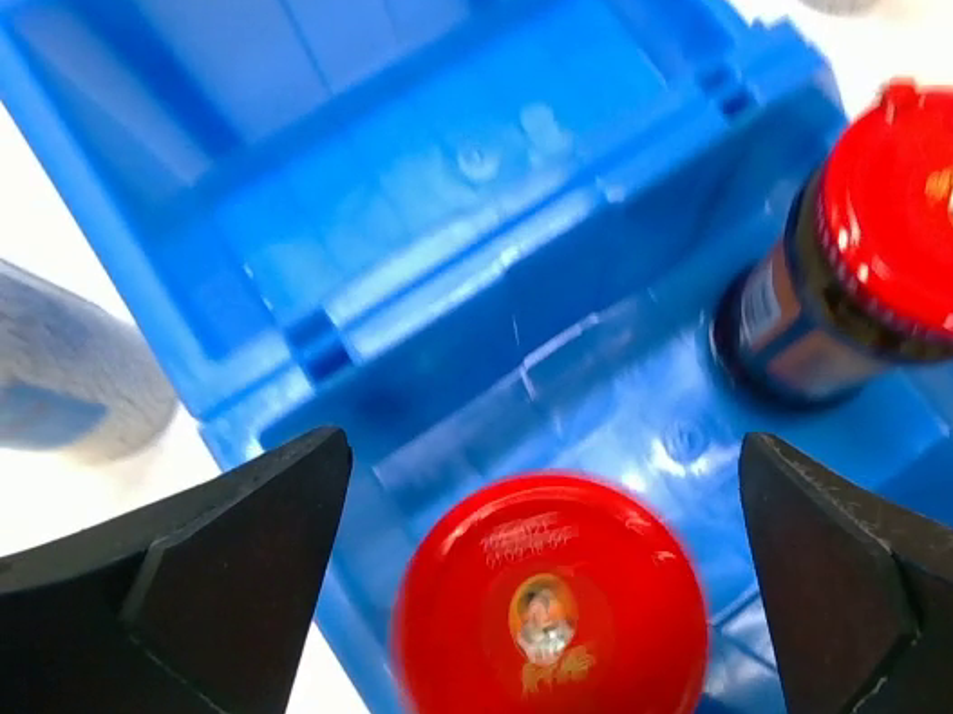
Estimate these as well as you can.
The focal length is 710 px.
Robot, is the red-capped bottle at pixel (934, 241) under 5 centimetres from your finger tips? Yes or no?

no

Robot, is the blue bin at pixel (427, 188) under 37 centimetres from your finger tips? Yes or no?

yes

